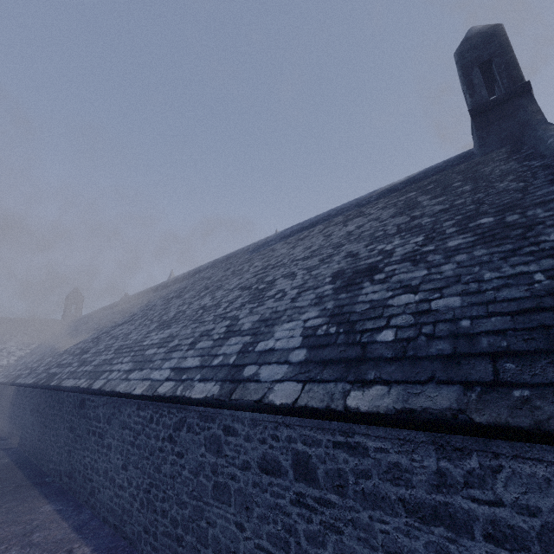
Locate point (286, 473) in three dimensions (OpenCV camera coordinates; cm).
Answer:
(11, 247, 347)

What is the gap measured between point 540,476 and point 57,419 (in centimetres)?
1309

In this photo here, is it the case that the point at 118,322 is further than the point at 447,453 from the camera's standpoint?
Yes

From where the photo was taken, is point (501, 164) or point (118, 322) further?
point (118, 322)

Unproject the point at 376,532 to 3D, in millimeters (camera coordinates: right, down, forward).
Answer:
(970, 2503, 2711)

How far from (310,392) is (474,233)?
12.0 feet

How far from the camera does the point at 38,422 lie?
11.5 m

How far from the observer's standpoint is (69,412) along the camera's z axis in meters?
9.19

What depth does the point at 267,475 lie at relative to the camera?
12.0ft

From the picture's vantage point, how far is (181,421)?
5082 millimetres

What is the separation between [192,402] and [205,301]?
494cm

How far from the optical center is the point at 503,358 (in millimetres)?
2529

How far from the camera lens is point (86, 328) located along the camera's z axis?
2081cm

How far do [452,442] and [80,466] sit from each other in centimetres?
969

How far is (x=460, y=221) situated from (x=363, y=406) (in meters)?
4.04

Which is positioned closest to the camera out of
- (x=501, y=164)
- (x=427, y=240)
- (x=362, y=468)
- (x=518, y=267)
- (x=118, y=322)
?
(x=362, y=468)

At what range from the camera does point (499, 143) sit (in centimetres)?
726

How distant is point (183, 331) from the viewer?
7.89 meters

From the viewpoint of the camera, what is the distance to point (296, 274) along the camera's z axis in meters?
7.05

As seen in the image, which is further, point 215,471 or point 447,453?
point 215,471

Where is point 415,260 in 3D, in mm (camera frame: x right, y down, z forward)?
(2351, -271, 4688)

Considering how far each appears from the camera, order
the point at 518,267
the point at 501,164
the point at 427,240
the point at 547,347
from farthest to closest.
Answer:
the point at 501,164 → the point at 427,240 → the point at 518,267 → the point at 547,347

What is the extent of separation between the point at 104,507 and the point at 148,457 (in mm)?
2435
